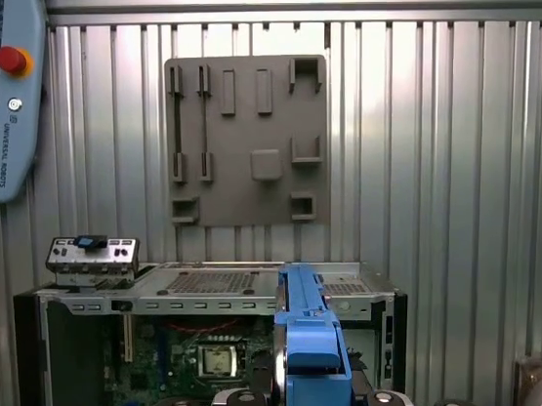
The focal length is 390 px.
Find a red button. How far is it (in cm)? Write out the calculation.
Pixel: (11, 60)
Endpoints: (5, 71), (17, 49)
Span in pixels = √((17 − 5)² + (71 − 49)²) = 25 px
Physical span ≈ 3.0 cm
Distance from the camera = focal length × physical span / span in pixels = 390 × 3.0 / 25 = 46.8 cm
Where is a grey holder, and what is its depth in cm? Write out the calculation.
Pixel: (248, 122)
Endpoints: (245, 56), (249, 224)
Span in pixels = √((249 − 245)² + (224 − 56)²) = 168 px
Physical span ≈ 21.5 cm
Distance from the camera = focal length × physical span / span in pixels = 390 × 21.5 / 168 = 49.9 cm
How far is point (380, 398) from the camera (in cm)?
11.3
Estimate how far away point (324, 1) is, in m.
0.49
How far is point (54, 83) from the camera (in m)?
0.51
